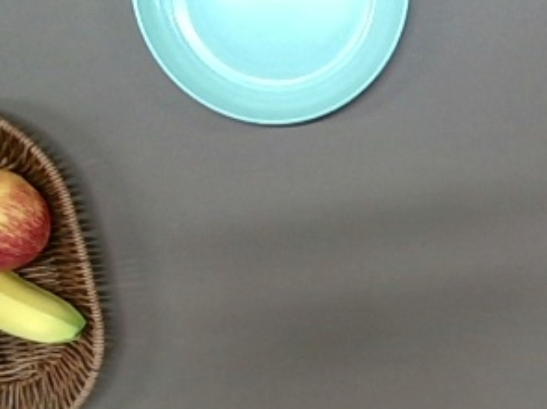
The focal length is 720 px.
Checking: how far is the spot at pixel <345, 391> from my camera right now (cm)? 59.9
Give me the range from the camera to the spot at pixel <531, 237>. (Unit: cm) 55.1
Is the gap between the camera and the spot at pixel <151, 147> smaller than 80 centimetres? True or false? True.
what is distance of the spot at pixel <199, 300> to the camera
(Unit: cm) 59.8
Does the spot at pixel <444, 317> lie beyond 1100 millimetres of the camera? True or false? False.
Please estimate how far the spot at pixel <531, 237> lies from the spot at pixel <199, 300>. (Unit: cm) 27.3
